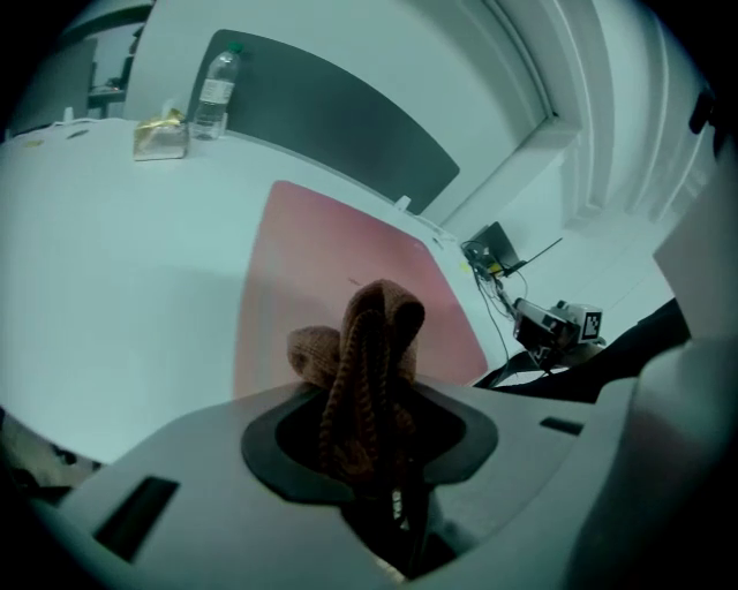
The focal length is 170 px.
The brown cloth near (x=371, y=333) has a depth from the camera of 0.088 m.
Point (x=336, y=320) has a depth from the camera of 0.182 m.
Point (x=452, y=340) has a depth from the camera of 0.299 m.
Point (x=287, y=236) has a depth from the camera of 0.207 m.
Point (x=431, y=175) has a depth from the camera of 0.499 m.
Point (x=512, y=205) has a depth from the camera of 0.729 m.
